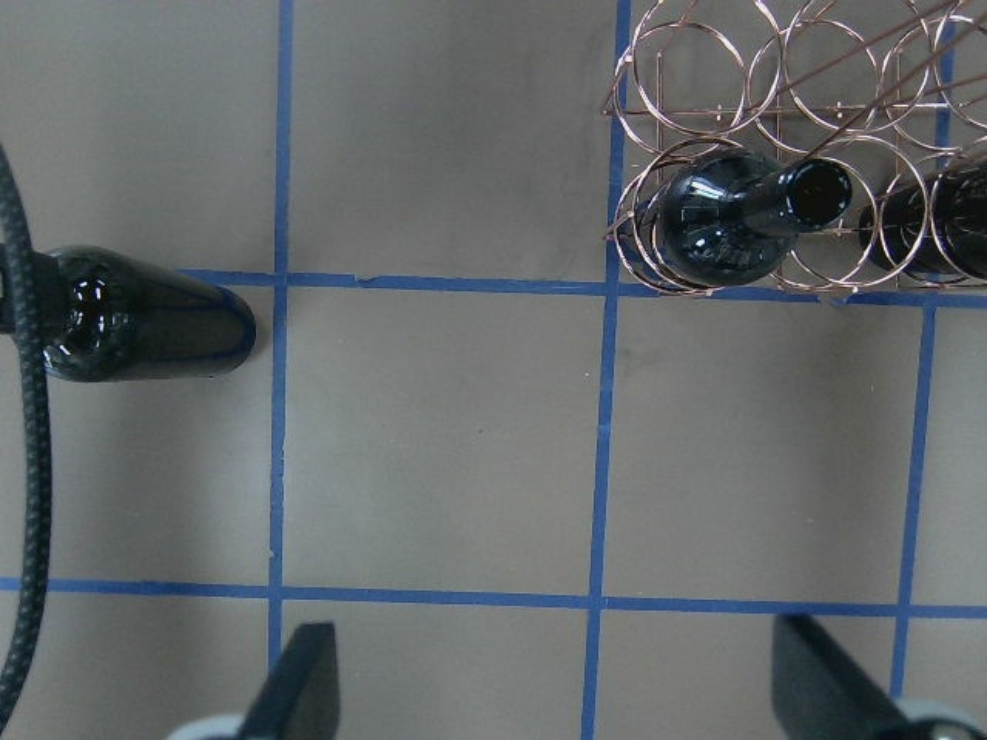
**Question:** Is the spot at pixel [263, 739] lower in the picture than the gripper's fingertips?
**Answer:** yes

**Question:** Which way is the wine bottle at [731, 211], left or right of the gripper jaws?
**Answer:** right

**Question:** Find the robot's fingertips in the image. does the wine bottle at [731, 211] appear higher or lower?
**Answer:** higher

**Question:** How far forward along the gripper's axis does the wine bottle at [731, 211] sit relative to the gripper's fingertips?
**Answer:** 186 millimetres

